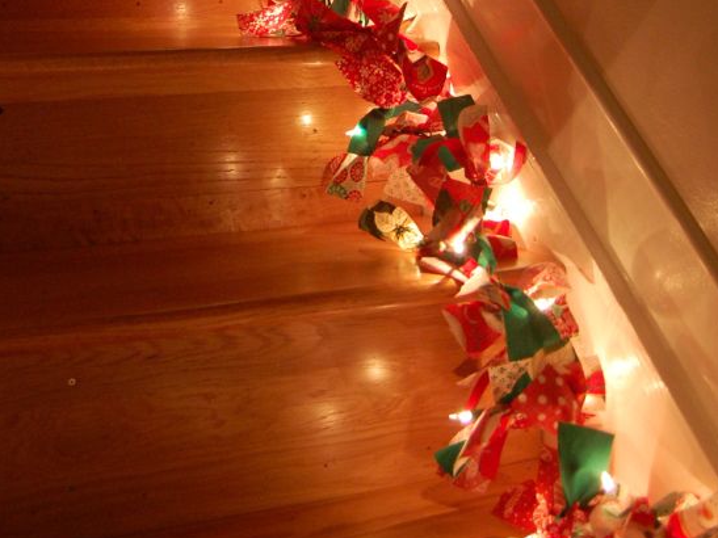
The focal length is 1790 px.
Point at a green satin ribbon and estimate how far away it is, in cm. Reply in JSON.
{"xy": [582, 462], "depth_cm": 125.9}
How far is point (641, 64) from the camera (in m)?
1.299
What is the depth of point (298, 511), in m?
1.291
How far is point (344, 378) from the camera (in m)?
1.321
